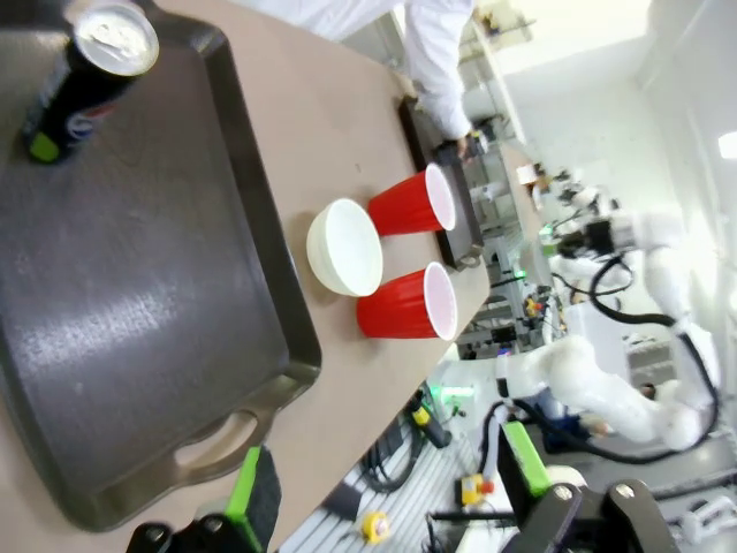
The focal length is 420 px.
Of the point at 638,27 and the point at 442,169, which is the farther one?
the point at 638,27

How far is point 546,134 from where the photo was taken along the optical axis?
12.971 ft

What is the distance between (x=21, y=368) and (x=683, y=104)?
14.467 feet

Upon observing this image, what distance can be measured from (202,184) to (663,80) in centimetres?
438.5

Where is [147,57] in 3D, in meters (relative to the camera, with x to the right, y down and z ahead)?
(-0.119, -0.121, 0.180)

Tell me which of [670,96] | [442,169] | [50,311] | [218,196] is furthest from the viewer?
[670,96]

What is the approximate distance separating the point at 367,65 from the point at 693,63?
3564mm

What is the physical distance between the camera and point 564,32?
10.110ft

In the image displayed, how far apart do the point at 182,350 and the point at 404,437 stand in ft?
2.159

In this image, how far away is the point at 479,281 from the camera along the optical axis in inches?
42.13

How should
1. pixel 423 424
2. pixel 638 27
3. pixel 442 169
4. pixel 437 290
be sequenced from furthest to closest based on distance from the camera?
1. pixel 638 27
2. pixel 442 169
3. pixel 423 424
4. pixel 437 290

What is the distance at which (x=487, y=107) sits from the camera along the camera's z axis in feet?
11.757

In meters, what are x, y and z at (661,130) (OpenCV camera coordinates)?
(3.011, -1.561, 3.339)

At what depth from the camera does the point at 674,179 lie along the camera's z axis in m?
3.355

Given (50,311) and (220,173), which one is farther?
(220,173)

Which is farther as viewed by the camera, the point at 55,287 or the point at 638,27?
the point at 638,27

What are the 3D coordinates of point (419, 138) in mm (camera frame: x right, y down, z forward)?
(106, -297, 823)

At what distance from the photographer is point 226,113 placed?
1.240 feet

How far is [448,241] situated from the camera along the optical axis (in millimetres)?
837

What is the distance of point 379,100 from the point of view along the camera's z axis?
0.740m

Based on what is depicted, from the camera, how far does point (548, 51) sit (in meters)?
3.211

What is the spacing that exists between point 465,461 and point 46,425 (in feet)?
3.739

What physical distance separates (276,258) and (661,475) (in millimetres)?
3948
